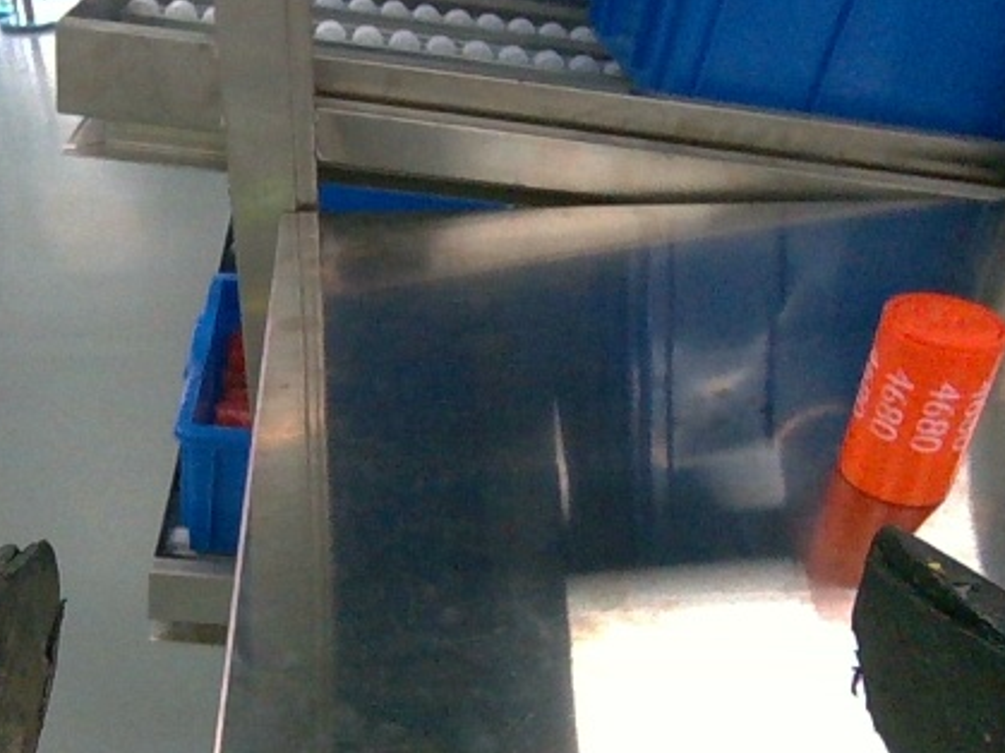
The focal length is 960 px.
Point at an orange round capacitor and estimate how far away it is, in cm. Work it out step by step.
Position in the image: (939, 346)
Edges: (887, 502), (955, 298)
Size in the image = √((955 - 887)² + (502 - 298)²) = 215 px
True size ≈ 9.4 cm
Depth = focal length · true size / size in the image = 960 · 9.4 / 215 = 42.0 cm
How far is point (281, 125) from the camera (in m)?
0.70
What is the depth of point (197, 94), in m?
0.72
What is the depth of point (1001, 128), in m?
0.81
